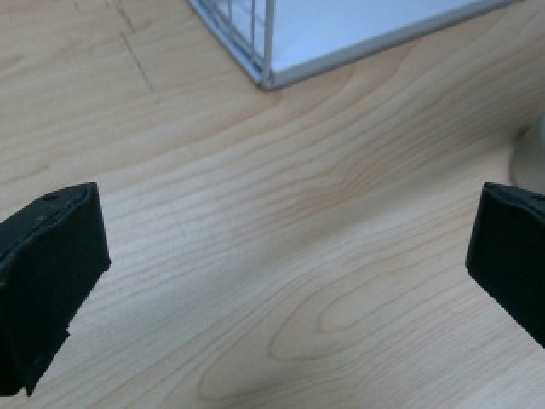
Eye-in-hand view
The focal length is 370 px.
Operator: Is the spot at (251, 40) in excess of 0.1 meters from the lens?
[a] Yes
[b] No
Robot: a
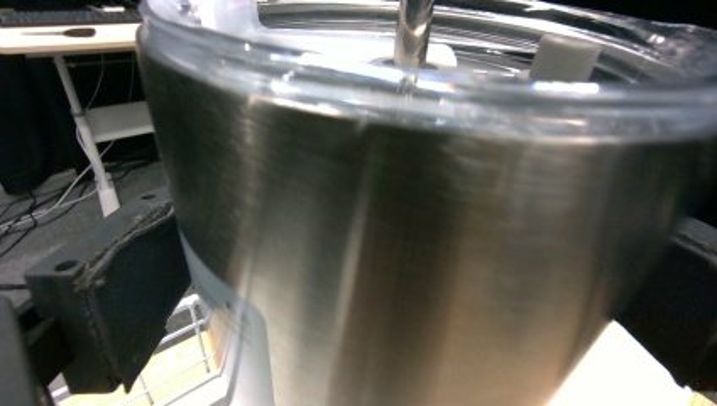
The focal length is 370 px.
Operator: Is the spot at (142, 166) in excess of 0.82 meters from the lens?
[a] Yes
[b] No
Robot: a
